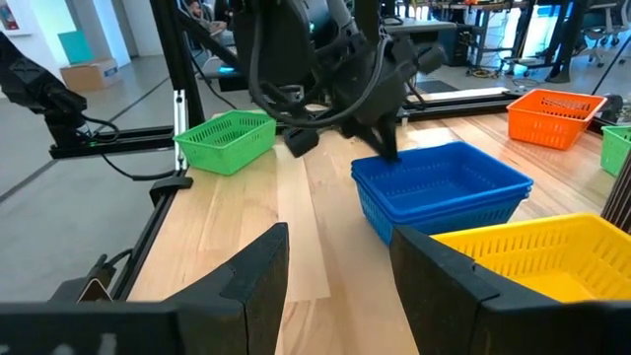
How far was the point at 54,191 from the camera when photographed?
7.135 feet

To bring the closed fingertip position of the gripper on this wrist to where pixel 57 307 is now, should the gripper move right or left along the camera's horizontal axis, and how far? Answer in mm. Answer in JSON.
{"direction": "left", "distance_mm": 39}

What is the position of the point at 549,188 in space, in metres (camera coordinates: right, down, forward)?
(0.318, 0.012, 0.427)

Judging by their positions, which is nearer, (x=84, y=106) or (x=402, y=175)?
(x=402, y=175)

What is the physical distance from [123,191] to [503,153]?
2240 millimetres

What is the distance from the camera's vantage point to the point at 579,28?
10.792ft

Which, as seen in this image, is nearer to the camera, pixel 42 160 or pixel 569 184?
pixel 569 184

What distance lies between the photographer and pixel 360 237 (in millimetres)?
362

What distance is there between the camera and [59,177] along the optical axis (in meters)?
2.361

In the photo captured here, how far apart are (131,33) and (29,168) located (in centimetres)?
353.1

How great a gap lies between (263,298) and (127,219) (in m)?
2.071

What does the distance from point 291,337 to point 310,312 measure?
28mm

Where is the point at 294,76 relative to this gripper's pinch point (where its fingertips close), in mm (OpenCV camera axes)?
(-25, -98, 137)

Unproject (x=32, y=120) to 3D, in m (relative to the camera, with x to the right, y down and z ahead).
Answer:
(-3.159, -0.665, 3.567)

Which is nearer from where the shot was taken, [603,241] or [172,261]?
[603,241]

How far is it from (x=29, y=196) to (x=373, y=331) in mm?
2723

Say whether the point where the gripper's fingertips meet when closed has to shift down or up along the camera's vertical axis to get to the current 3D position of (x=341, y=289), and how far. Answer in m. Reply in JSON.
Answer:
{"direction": "down", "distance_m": 0.084}

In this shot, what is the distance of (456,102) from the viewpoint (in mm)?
704

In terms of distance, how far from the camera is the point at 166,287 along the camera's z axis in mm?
315

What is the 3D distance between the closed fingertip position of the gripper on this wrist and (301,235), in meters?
0.267

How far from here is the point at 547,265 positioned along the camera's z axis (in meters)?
0.272

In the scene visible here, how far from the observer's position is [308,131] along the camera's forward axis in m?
0.318

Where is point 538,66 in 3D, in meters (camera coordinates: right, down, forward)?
(2.467, -1.238, 3.465)

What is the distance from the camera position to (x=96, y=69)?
4089mm

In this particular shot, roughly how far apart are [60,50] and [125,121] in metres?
2.242

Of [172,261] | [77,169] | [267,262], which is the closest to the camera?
[267,262]

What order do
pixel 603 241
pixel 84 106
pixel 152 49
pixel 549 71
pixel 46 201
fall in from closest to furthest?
pixel 603 241
pixel 84 106
pixel 46 201
pixel 549 71
pixel 152 49
